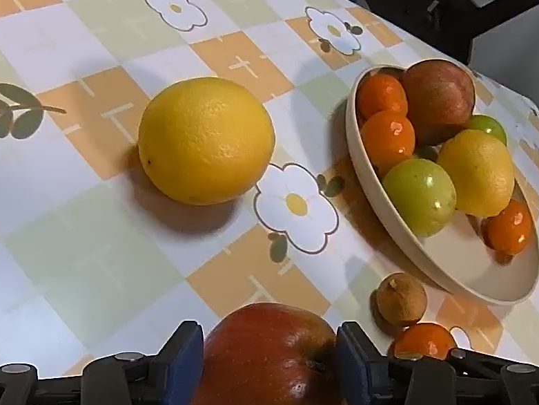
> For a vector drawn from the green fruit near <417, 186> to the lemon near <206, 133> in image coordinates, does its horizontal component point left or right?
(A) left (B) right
(A) left
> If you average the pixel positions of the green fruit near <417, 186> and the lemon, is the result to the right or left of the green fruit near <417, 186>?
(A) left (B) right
(A) left
